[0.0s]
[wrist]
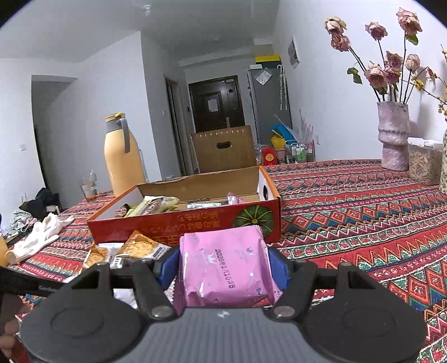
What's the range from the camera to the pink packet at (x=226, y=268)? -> 11.6cm.
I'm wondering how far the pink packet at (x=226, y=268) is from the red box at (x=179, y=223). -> 18.9cm.
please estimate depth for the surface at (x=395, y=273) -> 17.4cm.
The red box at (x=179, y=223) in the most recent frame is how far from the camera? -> 29.2cm.
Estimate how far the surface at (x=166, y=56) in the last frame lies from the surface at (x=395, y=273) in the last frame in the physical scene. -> 433.8cm.
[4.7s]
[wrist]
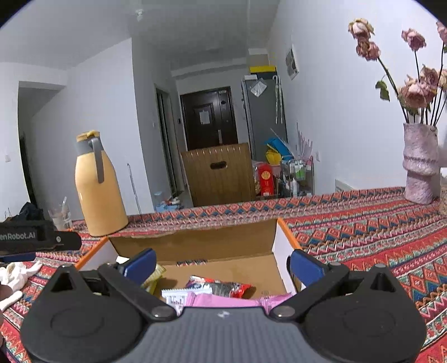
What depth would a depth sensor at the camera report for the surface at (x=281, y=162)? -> 221.6cm.
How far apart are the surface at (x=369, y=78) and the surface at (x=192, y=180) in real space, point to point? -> 110.1cm.
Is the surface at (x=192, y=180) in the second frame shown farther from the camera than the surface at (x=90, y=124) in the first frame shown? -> Nope.
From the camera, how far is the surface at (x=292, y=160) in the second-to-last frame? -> 203.6cm.
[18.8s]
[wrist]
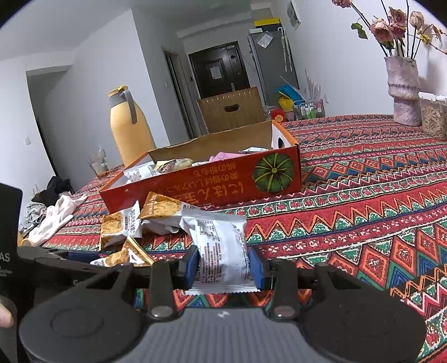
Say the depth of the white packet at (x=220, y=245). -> 14.3cm.
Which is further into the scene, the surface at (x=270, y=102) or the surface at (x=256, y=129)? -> The surface at (x=270, y=102).
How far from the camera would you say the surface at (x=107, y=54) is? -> 212.7cm.
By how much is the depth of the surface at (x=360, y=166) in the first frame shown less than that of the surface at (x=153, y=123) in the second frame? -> 234.2cm.
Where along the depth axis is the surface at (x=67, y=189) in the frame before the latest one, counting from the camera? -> 276.0cm.
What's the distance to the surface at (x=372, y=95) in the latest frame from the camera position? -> 82.2cm.
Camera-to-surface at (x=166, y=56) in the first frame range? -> 315.3cm.
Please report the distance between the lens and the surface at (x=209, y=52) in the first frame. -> 375.3cm.
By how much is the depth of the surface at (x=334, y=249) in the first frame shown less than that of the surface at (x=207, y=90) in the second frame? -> 398.9cm.
